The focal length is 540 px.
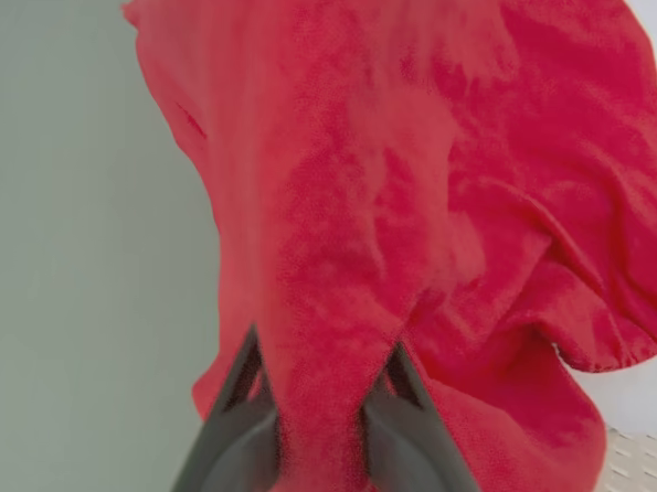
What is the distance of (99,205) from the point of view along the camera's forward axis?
25.8 centimetres

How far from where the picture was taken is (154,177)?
258mm

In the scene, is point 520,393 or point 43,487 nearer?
point 520,393

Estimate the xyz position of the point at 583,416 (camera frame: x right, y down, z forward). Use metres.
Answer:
(0.075, 0.050, 0.156)

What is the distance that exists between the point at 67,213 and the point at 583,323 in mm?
229

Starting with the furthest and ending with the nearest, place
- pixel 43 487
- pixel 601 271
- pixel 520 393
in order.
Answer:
1. pixel 43 487
2. pixel 601 271
3. pixel 520 393

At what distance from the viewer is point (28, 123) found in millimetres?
265

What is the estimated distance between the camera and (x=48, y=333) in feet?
0.792

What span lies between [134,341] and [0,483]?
0.088 meters

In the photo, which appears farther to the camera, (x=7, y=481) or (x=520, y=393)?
(x=7, y=481)

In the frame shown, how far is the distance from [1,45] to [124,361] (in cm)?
16.9

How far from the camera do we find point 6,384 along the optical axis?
0.771ft

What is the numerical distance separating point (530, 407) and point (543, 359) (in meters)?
0.021

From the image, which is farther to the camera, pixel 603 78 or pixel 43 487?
pixel 43 487

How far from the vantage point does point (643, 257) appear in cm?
17.7

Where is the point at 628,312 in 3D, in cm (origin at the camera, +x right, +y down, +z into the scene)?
(10.3, 2.3, 18.4)

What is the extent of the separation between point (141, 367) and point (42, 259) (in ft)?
0.249

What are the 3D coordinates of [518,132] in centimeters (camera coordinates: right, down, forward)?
(6.0, -3.5, 17.4)

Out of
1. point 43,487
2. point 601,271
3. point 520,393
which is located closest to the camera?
point 520,393

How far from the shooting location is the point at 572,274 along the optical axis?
0.176 metres

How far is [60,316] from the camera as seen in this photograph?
244 millimetres

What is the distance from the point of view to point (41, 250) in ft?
0.837

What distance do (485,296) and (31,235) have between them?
21.6 cm
